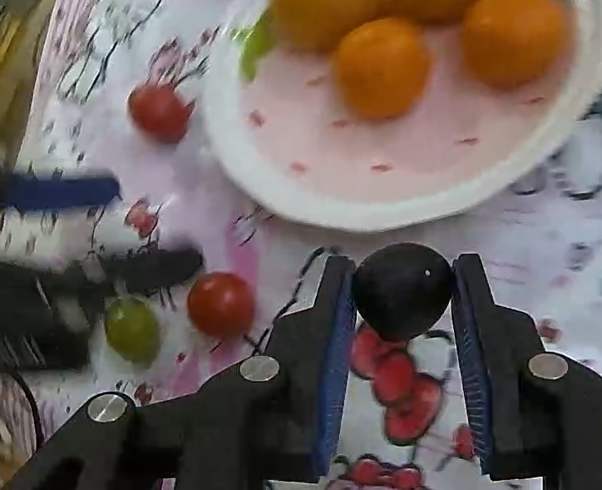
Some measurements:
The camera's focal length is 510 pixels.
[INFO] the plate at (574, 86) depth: 6.6 inches.
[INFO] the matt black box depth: Not in view.
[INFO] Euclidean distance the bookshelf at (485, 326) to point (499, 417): Not in this picture.
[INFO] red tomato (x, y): (221, 303)
